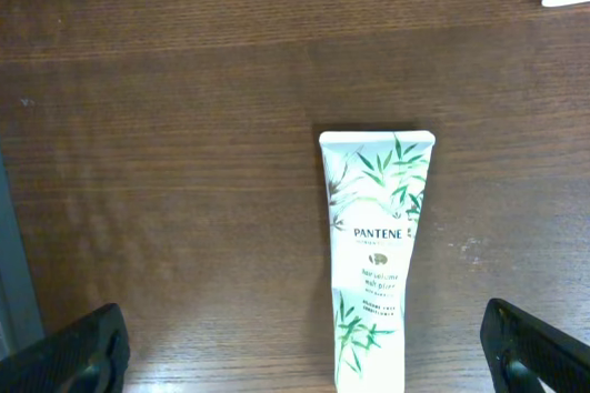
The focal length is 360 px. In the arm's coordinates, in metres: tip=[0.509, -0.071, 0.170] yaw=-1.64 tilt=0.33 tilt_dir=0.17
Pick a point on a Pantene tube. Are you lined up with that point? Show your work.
Pantene tube: at (376, 161)
Where the gripper would land: (324, 207)
Error right in the image ≈ 0.035 m
Error up in the image ≈ 0.035 m
Image right, in the arm's axes = (cos(yaw), sin(yaw)) = (cos(-1.64), sin(-1.64)) = (-0.069, -0.998)
Image up, in the arm's axes = (-sin(yaw), cos(yaw)) = (0.998, -0.069)
Move = error right * image right + error up * image up = 0.035 * (-0.069, -0.998) + 0.035 * (0.998, -0.069) = (0.033, -0.037) m
Target = tip + move = (0.509, -0.071) + (0.033, -0.037) = (0.542, -0.108) m
Length of the move = sqrt(0.033^2 + (-0.037)^2) = 0.050 m
Lined up (within 0.02 m)? 0.050 >= 0.02, so no
